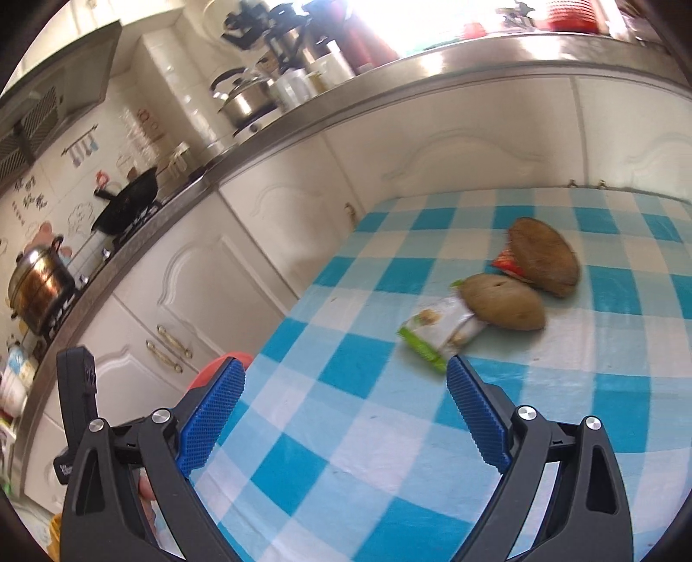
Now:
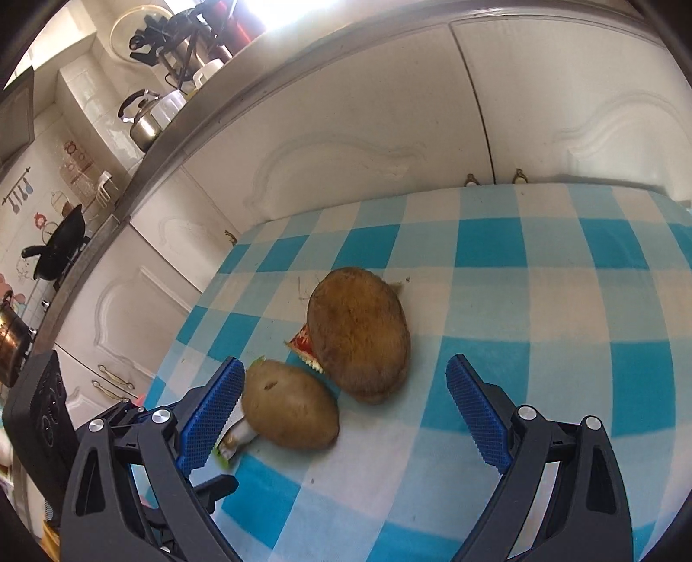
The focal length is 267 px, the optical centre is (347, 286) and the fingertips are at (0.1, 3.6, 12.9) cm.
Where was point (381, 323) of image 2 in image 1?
[561, 248]
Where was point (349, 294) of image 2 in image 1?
[536, 231]
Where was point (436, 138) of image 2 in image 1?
[555, 150]
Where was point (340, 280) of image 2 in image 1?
[528, 223]
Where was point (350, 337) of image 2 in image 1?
[547, 254]
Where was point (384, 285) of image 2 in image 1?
[553, 231]
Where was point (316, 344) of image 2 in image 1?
[528, 256]
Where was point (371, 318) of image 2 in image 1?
[554, 245]
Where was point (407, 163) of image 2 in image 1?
[531, 165]
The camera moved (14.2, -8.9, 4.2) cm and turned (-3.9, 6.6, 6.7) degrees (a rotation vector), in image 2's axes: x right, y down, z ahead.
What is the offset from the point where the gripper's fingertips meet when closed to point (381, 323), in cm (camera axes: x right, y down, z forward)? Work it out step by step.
Same point in image 1: (561, 248)
Lens distortion: too large to triangulate
Depth ≈ 15.4 cm
Right of the camera = (x - centre x) · depth / focal length = (381 - 347) · 15.4 / 267 = 2.0 cm
Down from the camera = (y - centre y) · depth / focal length = (323 - 286) · 15.4 / 267 = 2.1 cm
Offset = (right, down, depth) - fingertips = (2.0, 2.1, 15.4) - (0.1, 3.6, 12.9) = (1.9, -1.5, 2.5) cm
Is that point where the fingertips would close? no
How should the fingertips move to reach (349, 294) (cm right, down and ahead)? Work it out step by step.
Same point in image 1: (536, 231)
Lens distortion: too large to triangulate
Depth ≈ 17.0 cm
Right of the camera = (x - centre x) · depth / focal length = (349 - 347) · 17.0 / 267 = 0.1 cm
Down from the camera = (y - centre y) · depth / focal length = (294 - 286) · 17.0 / 267 = 0.5 cm
Offset = (right, down, depth) - fingertips = (0.1, 0.5, 17.0) - (0.1, 3.6, 12.9) = (0.0, -3.1, 4.1) cm
Is that point where the fingertips would close? no
